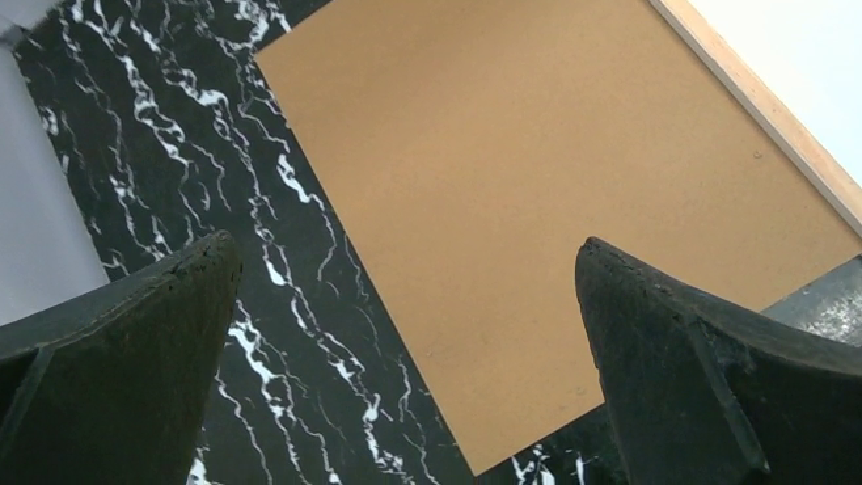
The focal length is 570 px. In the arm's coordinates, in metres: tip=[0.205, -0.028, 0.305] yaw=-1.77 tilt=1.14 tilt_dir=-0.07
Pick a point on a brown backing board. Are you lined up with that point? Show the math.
Brown backing board: at (515, 121)
Going straight down, the gripper lands at: (512, 293)
Gap right in the picture ≈ 0.008 m
Gap up in the picture ≈ 0.134 m
Picture right, in the arm's axes = (cos(yaw), sin(yaw)) = (cos(-1.77), sin(-1.77)) = (-0.198, -0.980)
Picture up, in the arm's axes = (-sin(yaw), cos(yaw)) = (0.980, -0.198)
Move = gap right × picture right + gap up × picture up = 0.008 × (-0.198, -0.980) + 0.134 × (0.980, -0.198) = (0.130, -0.034) m
New position = tip + move = (0.205, -0.028) + (0.130, -0.034) = (0.335, -0.062) m
Distance to move = √(0.130² + (-0.034)²) = 0.134 m
Lined up (within 0.02 m)? 0.134 ≥ 0.02, so no
